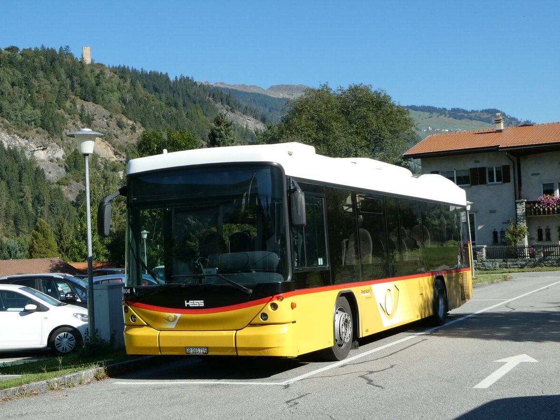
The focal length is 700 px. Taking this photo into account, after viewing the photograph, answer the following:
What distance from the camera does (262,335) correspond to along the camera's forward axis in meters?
8.63

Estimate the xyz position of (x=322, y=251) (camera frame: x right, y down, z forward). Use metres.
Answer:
(0.60, 0.58, 9.90)

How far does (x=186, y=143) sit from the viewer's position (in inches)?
2481

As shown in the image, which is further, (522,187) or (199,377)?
(522,187)

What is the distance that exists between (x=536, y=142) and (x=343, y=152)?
64.2 feet

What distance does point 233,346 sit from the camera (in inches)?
344

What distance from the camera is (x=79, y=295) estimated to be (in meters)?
16.6

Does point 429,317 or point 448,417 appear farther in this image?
point 429,317

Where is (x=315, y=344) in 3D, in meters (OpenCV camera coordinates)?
(0.47, 1.79, 9.38)

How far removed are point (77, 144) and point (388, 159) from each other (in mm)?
61171

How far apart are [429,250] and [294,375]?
6.32 metres

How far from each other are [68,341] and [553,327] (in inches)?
376

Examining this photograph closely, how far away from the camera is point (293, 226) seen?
9.02 meters

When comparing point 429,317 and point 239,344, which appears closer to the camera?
point 239,344

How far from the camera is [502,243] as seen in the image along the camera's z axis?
5184 cm

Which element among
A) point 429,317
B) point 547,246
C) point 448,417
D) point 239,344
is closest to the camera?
point 448,417

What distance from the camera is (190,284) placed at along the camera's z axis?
9.03 m

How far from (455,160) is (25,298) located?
145ft

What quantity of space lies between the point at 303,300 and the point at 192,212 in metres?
1.84

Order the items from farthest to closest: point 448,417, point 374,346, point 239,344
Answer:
point 374,346 → point 239,344 → point 448,417

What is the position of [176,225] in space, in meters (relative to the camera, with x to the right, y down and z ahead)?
(-1.36, 0.21, 9.28)

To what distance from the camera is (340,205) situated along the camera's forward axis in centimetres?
1071

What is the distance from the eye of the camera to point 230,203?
9.02m
